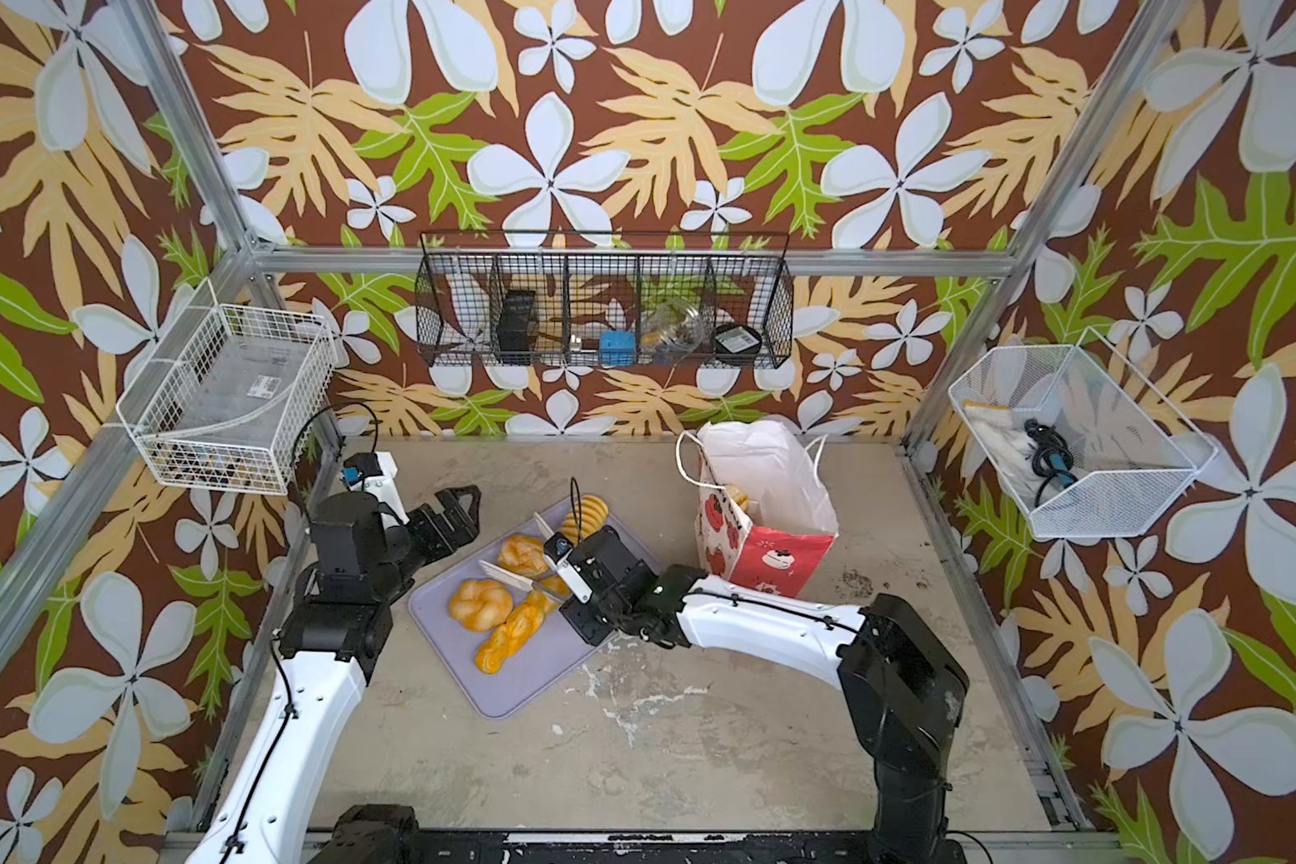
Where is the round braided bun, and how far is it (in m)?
(479, 605), 0.960 m
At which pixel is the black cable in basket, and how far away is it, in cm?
(1052, 455), 82.8 cm
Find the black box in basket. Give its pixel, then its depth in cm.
(515, 320), 102.8 cm
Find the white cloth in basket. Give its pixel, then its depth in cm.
(1002, 427), 88.1 cm
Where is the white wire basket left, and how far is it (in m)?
(235, 392), 0.810 m
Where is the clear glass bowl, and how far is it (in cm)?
(675, 329), 97.8 cm
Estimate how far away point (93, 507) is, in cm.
62.4
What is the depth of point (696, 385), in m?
1.178
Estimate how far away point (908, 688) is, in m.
0.487
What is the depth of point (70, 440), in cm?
63.8
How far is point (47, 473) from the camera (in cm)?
60.9
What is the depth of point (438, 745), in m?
0.857
